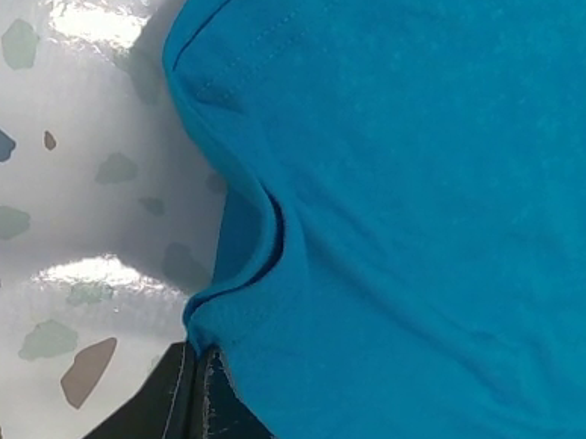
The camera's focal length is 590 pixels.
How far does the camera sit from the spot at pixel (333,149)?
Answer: approx. 19.9 cm
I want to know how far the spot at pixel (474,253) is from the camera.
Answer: approx. 24.2 cm
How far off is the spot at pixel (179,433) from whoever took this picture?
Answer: approx. 8.6 cm
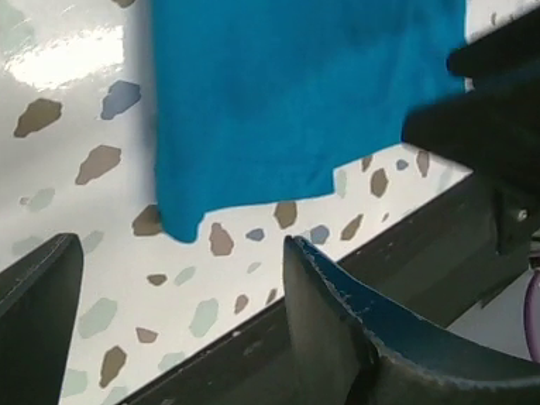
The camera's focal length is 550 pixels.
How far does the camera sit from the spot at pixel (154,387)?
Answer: approx. 26.7 cm
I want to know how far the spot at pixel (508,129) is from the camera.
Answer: approx. 18.7 cm
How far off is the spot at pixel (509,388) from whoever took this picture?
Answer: approx. 4.6 cm
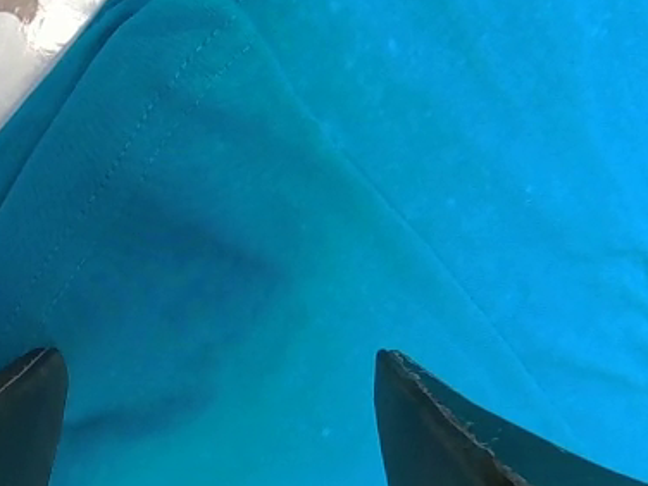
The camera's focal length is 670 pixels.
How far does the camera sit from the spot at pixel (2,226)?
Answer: approx. 13.2 cm
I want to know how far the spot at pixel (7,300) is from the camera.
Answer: approx. 13.8 cm
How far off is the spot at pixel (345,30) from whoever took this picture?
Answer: approx. 15.8 cm
